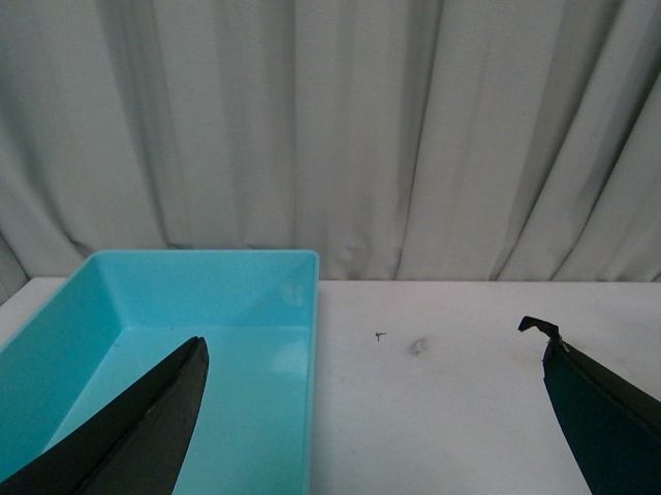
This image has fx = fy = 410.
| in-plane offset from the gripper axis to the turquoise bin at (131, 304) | Left: 9.3 inches, down: 8.6 inches |
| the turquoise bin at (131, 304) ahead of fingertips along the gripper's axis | 11.9 inches |
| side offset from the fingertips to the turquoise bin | Left: 9.3 inches |
